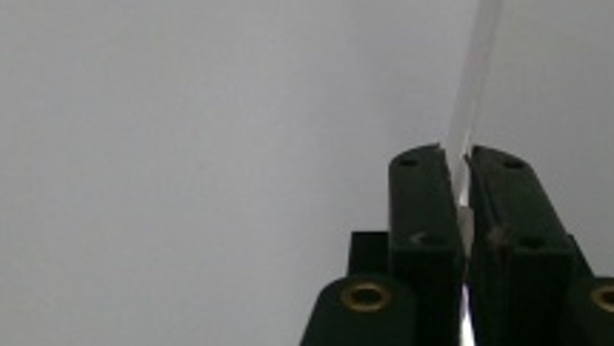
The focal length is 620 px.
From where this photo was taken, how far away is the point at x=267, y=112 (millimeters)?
Looks like 191 millimeters.
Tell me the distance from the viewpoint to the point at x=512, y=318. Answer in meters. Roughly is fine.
0.07 meters, roughly.
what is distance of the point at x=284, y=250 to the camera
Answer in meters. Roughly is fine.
Roughly 0.17 meters from the viewpoint.
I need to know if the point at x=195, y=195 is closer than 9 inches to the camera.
yep
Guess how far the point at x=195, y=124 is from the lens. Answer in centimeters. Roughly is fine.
Somewhere near 19 centimeters.
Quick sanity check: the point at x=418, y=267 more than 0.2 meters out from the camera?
nope
